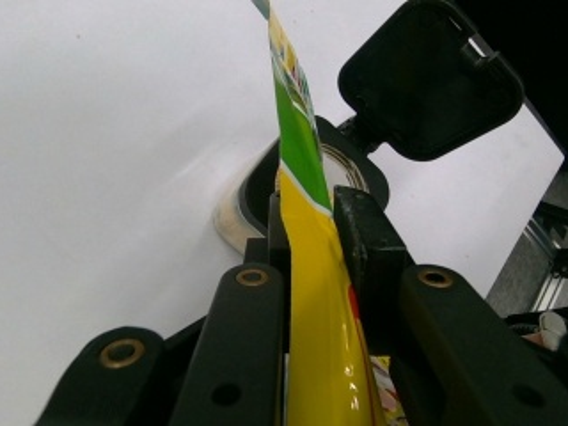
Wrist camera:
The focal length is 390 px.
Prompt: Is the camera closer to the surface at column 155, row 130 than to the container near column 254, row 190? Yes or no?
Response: no

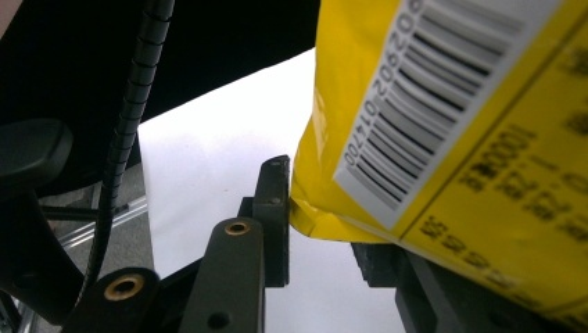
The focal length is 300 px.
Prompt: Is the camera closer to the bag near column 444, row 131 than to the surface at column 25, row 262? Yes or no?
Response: yes

